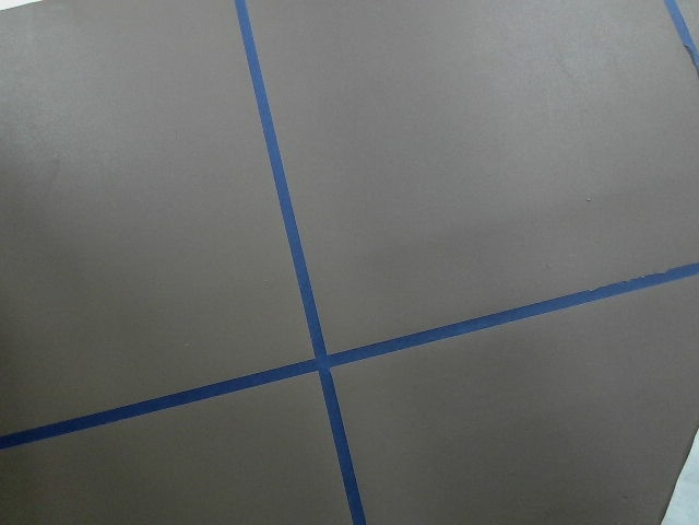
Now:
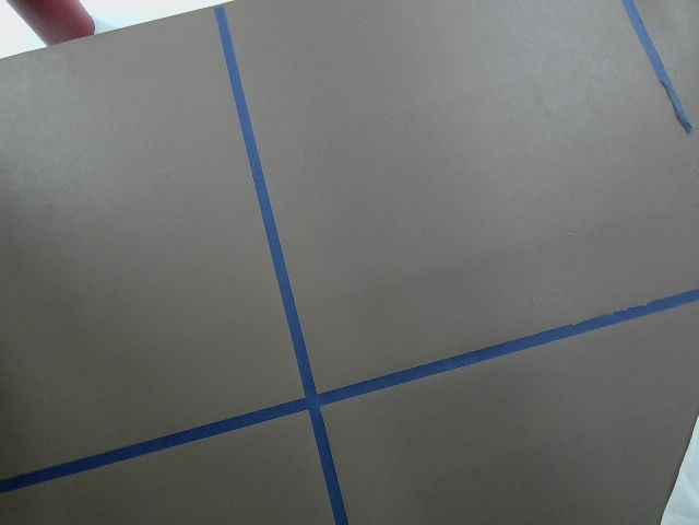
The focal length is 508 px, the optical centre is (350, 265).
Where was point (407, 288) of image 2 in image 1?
[421, 250]
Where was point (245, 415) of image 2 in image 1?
[253, 375]
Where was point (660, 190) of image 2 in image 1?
[681, 157]
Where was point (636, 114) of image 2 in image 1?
[658, 78]
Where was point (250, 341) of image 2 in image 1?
[259, 301]
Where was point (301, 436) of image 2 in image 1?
[311, 398]
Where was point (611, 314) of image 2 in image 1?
[628, 280]
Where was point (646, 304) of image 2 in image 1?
[664, 271]
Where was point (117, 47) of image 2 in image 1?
[126, 0]
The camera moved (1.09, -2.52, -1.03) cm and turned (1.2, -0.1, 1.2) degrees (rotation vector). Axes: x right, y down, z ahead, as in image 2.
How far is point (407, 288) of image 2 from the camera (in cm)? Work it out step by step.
Same point in image 1: (421, 250)
Lens distortion: small
Corrected for the turn = (421, 250) rotated by (-1.2, 0.1, -1.2) degrees = (422, 259)
Parallax in y = 259 - 288 = -29 px
Pixels from centre = 259 - 265 = -6 px
Depth = (focal length * move down - pixels from centre * move ahead) / parallax = (508 * (-2.52) - (-6) * (-1.03)) / (-29) = (-1280.16 - 6.18) / (-29) = -1286.34 / (-29) = 44.4 cm
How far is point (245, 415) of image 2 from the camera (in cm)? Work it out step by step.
Same point in image 1: (253, 375)
Lens distortion: small
Corrected for the turn = (253, 375) rotated by (-1.2, 0.1, -1.2) degrees = (256, 388)
Parallax in y = 388 - 415 = -27 px
Pixels from centre = 388 - 265 = 123 px
Depth = (focal length * move down - pixels from centre * move ahead) / parallax = (508 * (-2.52) - 123 * (-1.03)) / (-27) = (-1280.16 - (-126.69)) / (-27) = -1153.47 / (-27) = 42.7 cm
